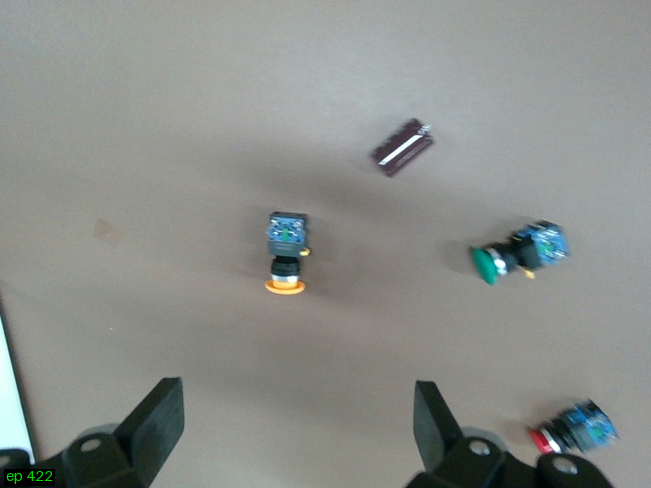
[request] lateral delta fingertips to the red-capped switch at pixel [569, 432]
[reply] Right 10.9 in
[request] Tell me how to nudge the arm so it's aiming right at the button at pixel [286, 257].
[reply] Left 1.1 in, up 0.8 in
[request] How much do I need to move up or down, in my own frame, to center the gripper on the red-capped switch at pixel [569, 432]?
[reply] Down 6.8 in
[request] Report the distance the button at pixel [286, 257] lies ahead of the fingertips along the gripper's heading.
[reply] 9.1 in
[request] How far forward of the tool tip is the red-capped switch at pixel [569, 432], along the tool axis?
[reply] 9.5 in
